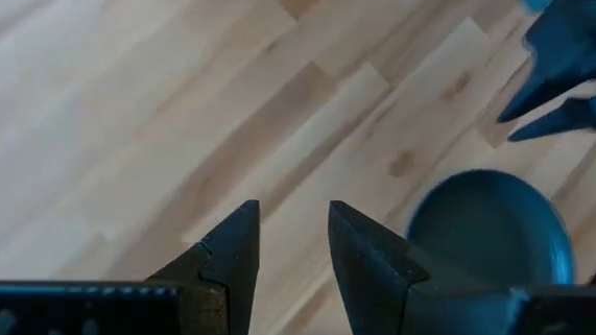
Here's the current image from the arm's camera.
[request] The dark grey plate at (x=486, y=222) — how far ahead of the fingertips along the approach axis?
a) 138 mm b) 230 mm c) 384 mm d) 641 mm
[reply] b)
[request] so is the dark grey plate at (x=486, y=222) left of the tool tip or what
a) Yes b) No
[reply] b)
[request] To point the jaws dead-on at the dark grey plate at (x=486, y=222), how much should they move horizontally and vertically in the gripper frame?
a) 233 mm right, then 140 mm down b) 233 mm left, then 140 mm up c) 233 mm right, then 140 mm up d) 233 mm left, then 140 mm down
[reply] a)
